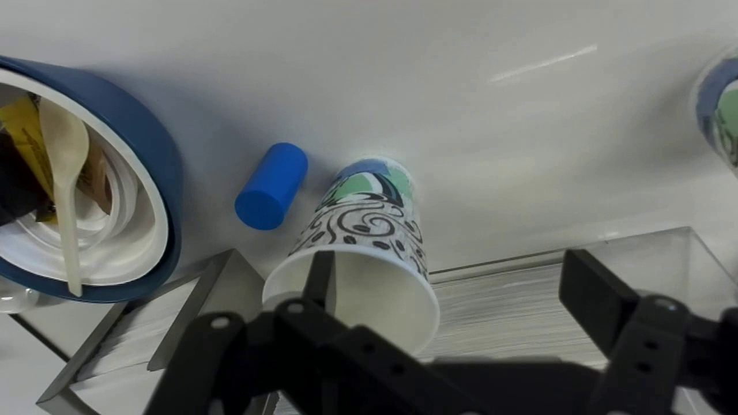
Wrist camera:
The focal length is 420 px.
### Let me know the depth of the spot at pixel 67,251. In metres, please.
0.284 m.

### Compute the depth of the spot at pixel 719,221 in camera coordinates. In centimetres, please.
28.3 cm.

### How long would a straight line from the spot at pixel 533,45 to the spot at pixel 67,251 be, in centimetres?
32.0 cm.

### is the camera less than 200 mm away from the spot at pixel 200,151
No.

